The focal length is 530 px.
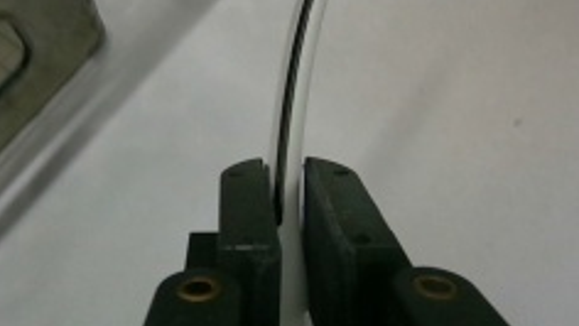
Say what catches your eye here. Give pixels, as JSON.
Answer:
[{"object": "spoon", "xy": [305, 33]}]

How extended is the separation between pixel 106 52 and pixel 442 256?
155 millimetres

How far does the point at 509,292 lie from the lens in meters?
0.20

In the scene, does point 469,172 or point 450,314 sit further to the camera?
point 469,172

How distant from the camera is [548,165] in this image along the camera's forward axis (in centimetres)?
22.1

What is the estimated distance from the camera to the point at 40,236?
0.619 ft

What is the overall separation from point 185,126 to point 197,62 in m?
0.03

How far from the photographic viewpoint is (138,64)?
0.21m

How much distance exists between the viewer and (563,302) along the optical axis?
204 mm

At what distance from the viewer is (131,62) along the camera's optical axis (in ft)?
0.70

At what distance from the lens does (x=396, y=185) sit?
0.21m

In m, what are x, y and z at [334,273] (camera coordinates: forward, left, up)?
(0.080, -0.007, -0.017)

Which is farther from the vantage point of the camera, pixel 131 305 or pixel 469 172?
pixel 469 172

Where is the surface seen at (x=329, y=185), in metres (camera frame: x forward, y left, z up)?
(0.093, -0.007, -0.004)

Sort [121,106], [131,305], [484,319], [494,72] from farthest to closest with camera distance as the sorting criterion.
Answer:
[494,72]
[121,106]
[131,305]
[484,319]

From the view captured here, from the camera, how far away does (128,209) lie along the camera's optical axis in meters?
0.20

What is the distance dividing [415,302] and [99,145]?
0.535ft

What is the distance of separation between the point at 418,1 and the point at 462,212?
0.09 metres
